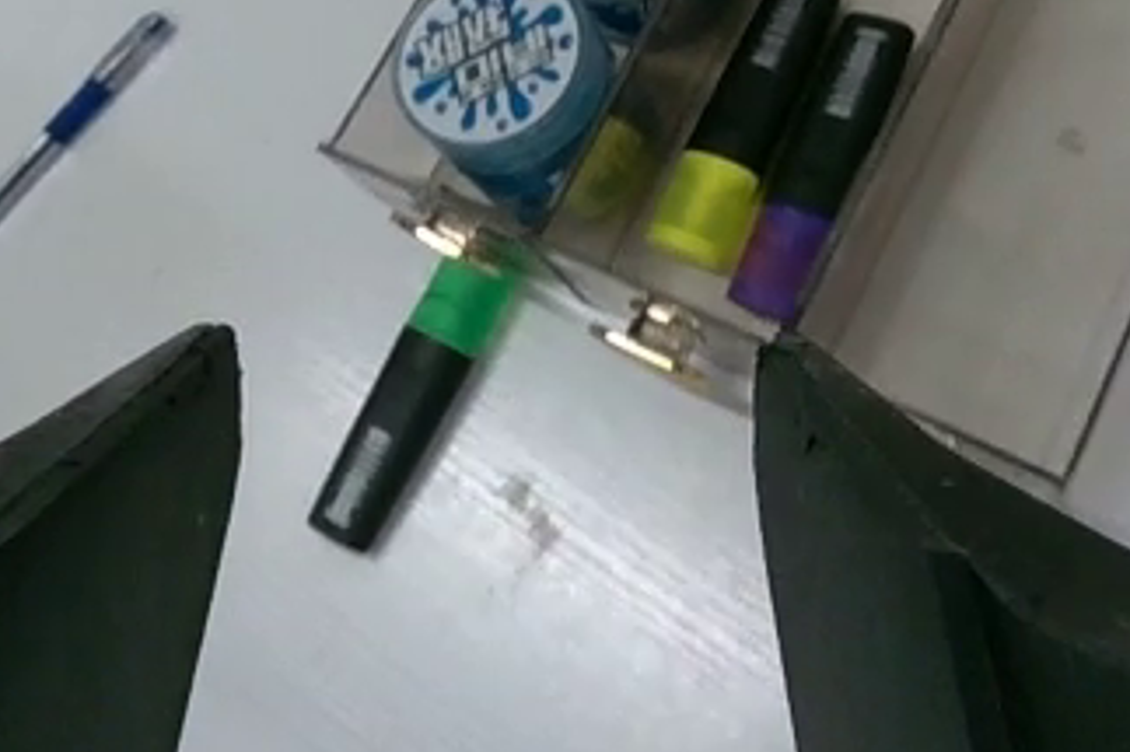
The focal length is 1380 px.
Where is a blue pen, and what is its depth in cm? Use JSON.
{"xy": [152, 33], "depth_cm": 55.5}
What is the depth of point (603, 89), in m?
0.421
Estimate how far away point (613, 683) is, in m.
0.408
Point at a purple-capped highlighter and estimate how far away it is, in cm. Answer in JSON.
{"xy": [844, 106], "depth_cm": 43.4}
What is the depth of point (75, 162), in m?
0.545
